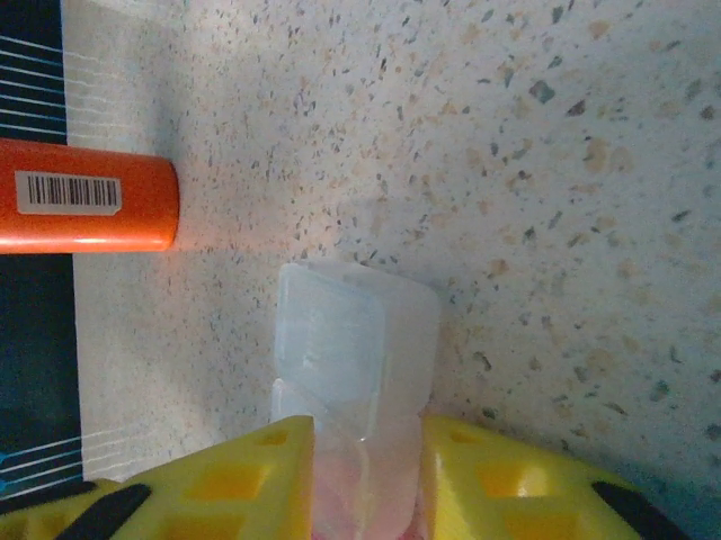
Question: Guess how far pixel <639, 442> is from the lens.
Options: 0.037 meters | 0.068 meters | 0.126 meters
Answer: 0.068 meters

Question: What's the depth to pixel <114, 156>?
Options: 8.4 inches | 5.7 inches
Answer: 8.4 inches

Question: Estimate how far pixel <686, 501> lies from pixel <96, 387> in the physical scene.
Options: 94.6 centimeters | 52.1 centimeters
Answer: 52.1 centimeters

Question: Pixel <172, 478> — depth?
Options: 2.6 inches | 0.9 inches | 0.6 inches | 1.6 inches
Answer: 2.6 inches

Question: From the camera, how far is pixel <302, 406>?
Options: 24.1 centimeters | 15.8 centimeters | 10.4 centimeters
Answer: 10.4 centimeters

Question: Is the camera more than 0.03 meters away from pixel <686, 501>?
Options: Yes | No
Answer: Yes

